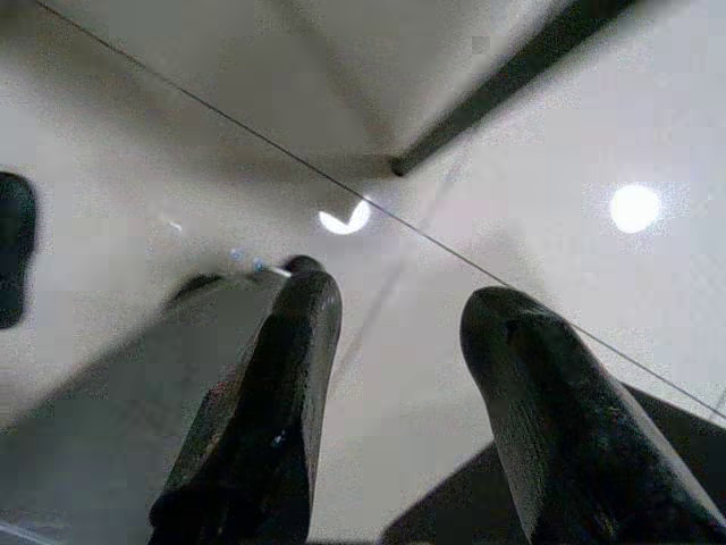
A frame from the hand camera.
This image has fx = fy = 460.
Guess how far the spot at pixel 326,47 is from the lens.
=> Roughly 22.2 inches from the viewpoint.
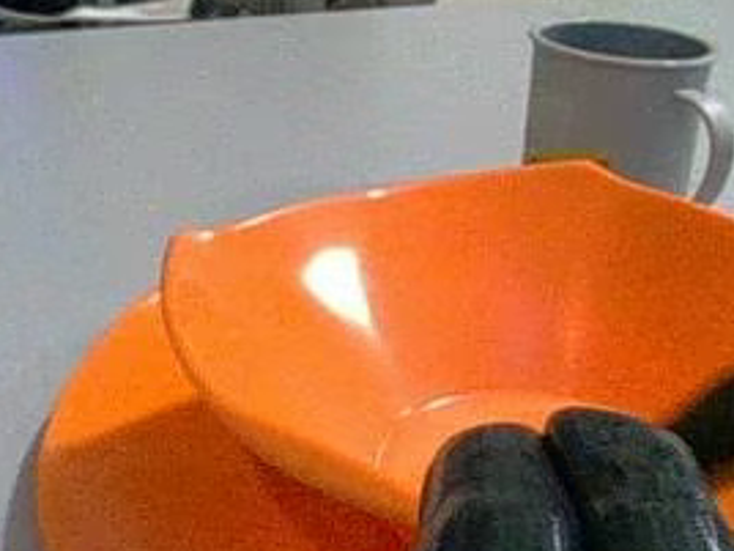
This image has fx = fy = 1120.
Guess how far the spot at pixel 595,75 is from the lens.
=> Roughly 17.4 inches from the viewpoint.
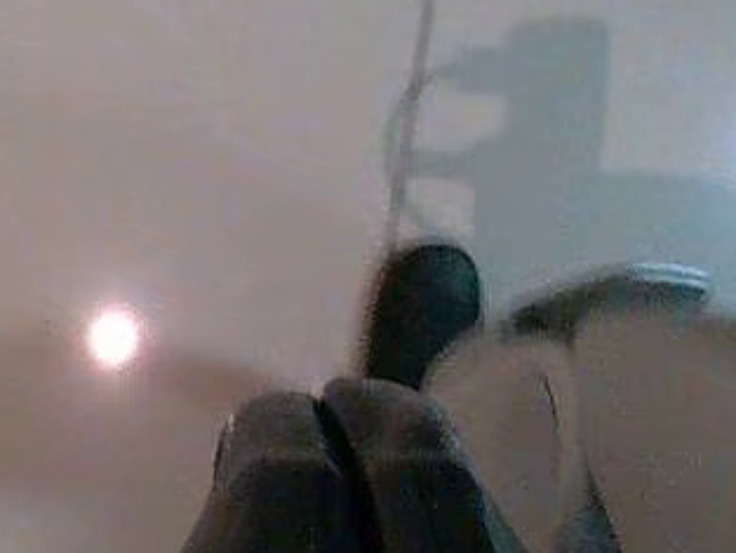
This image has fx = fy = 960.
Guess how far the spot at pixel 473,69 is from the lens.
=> Roughly 23.8 inches from the viewpoint.
